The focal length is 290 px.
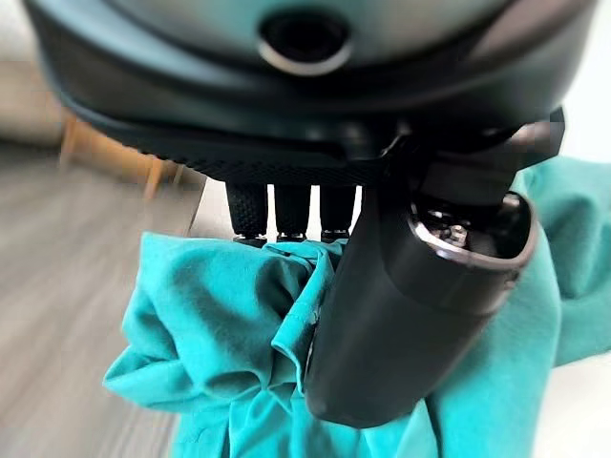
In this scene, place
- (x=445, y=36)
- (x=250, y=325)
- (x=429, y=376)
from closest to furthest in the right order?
(x=445, y=36)
(x=429, y=376)
(x=250, y=325)

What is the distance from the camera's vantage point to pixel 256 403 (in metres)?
0.108

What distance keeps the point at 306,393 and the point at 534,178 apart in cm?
10.5

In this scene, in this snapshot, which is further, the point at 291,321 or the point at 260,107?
the point at 291,321

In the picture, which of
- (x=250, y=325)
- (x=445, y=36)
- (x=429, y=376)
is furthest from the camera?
(x=250, y=325)

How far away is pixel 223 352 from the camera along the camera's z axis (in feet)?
0.313

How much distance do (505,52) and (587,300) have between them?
0.100 m

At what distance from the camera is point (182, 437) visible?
126 millimetres

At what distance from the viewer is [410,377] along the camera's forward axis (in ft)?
0.234

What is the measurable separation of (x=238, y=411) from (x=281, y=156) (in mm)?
98

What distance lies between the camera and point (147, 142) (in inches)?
2.27

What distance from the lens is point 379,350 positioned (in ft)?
0.229

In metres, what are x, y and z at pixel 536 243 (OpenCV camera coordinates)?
(0.041, 0.001, 0.055)

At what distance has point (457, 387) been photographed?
8.1 cm

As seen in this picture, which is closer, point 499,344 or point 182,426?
point 499,344

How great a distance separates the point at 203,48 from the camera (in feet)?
0.146

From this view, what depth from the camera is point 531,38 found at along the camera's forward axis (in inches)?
1.72

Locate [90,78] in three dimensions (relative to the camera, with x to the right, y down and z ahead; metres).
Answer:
(-0.038, -0.027, 0.048)

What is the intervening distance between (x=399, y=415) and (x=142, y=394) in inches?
3.83

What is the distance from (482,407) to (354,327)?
44 mm

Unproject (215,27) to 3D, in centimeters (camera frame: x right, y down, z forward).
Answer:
(-1.5, -3.2, 4.3)

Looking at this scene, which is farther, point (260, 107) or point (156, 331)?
point (156, 331)
